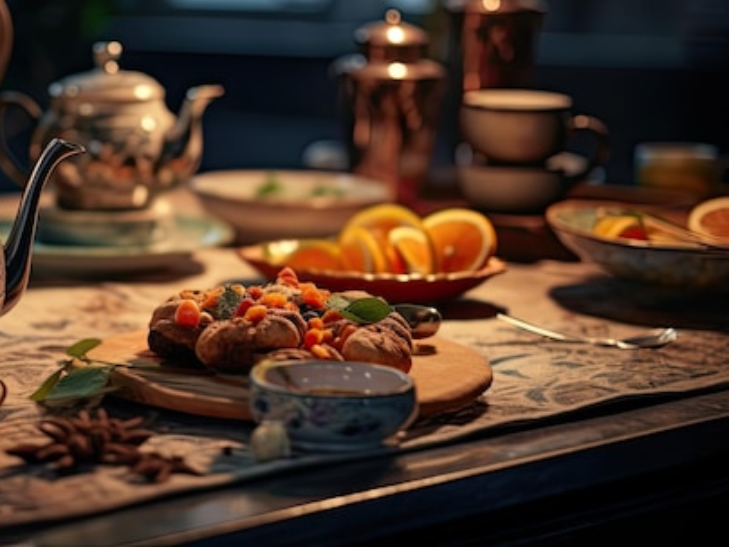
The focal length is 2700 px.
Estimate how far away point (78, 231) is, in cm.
241.4
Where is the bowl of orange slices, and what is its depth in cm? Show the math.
Location: (392, 253)
Opposite edges: (240, 257), (495, 251)
Apparent span = √((495 - 240)² + (257 - 251)²) = 255 px
Actual span ≈ 21.2 cm
Distance from the camera = focal length × actual span / apparent span = 2700 × 21.2 / 255 = 224.5 cm
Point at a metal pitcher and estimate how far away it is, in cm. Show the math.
Location: (390, 103)
Opposite edges: (387, 13), (397, 199)
Apparent span = √((397 - 387)² + (199 - 13)²) = 186 px
Actual span ≈ 18.3 cm
Distance from the camera = focal length × actual span / apparent span = 2700 × 18.3 / 186 = 265.6 cm
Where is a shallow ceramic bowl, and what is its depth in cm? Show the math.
Location: (370, 280)
Opposite edges: (237, 253), (502, 273)
Apparent span = √((502 - 237)² + (273 - 253)²) = 266 px
Actual span ≈ 21.7 cm
Distance from the camera = focal length × actual span / apparent span = 2700 × 21.7 / 266 = 220.3 cm
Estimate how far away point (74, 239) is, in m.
2.417
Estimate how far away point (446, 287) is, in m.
2.212
